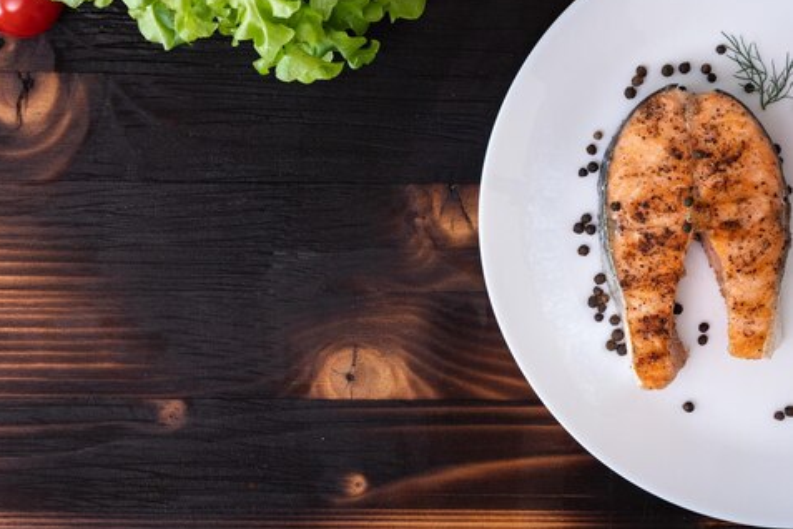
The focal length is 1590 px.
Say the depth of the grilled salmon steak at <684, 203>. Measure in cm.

67.2

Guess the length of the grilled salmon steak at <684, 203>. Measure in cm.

12.4

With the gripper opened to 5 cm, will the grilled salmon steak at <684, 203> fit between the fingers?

no

